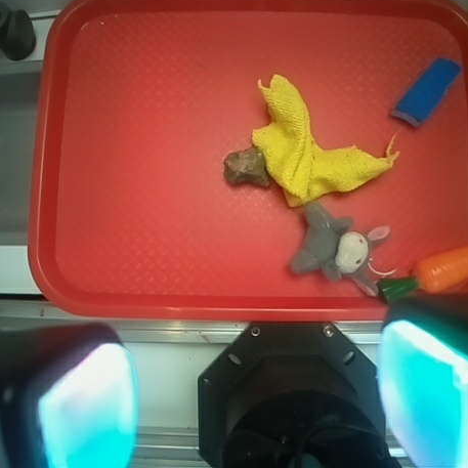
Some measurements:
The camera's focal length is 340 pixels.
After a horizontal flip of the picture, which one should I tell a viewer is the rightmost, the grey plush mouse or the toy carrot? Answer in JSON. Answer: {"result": "the grey plush mouse"}
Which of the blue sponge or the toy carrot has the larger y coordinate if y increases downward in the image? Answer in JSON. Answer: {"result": "the toy carrot"}
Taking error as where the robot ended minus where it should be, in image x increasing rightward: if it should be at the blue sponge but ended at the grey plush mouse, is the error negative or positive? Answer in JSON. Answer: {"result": "negative"}
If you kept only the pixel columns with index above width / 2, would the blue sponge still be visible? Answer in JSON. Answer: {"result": "yes"}
